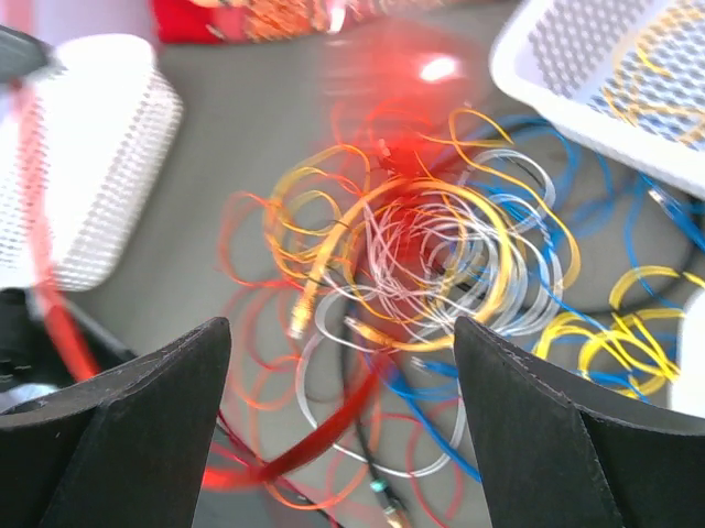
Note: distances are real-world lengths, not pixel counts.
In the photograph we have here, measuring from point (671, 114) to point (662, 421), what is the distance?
0.380 metres

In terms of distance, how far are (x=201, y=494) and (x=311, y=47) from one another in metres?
0.530

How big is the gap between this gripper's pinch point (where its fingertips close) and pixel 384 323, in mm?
246

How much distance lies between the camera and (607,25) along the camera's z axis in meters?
0.357

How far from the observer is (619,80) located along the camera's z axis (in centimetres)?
37.1

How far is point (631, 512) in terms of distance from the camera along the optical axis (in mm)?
61

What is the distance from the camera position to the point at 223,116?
57.4 centimetres

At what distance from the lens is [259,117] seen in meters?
0.548

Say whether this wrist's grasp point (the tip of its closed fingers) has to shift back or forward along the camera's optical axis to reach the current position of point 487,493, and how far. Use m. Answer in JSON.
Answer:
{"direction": "back", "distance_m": 0.036}

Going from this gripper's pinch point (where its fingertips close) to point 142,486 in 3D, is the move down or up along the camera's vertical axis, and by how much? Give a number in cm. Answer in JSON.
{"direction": "down", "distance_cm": 2.3}

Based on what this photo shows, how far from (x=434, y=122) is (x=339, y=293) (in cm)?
20.3

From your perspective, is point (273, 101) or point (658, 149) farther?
point (273, 101)

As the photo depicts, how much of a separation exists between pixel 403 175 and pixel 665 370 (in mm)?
271

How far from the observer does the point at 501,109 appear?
1.388 feet

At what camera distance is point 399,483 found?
0.345m

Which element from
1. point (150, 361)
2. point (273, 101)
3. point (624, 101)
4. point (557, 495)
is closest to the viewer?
point (557, 495)

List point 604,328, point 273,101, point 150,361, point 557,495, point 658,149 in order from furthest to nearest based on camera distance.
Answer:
point 273,101 > point 604,328 > point 658,149 > point 150,361 > point 557,495

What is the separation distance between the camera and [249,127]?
1.798ft

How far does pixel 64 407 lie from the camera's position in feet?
0.237

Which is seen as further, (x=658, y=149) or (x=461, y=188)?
(x=461, y=188)

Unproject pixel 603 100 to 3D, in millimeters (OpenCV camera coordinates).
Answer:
(219, -146, 372)

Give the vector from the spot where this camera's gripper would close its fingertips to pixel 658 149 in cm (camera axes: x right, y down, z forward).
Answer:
(18.2, -9.0, 10.0)

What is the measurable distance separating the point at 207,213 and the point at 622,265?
436mm

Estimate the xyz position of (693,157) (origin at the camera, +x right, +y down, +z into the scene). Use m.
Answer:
(0.192, -0.062, 0.240)

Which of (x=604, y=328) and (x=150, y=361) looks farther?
(x=604, y=328)

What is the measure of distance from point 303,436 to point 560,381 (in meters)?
0.335

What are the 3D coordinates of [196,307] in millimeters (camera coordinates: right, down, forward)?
(-174, 45, 482)
